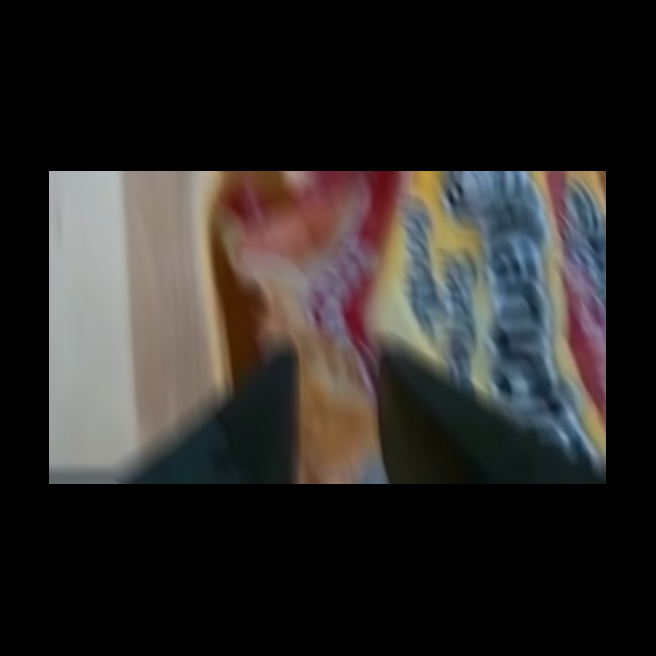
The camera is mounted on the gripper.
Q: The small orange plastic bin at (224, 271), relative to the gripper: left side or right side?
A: Left.
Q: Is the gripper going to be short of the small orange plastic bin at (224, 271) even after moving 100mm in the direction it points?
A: No.
